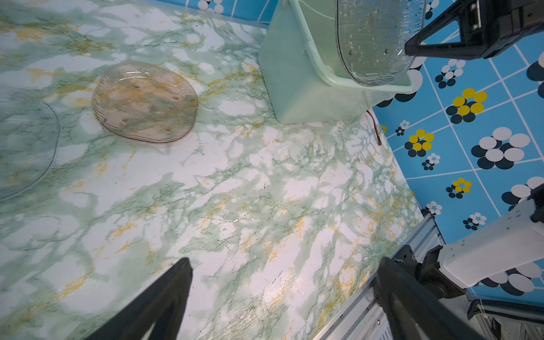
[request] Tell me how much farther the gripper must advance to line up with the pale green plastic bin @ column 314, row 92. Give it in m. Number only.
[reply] 0.322
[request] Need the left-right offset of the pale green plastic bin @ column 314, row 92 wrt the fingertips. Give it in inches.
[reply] 2.6 right
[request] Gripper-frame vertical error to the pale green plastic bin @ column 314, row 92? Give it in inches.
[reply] 1.2 up
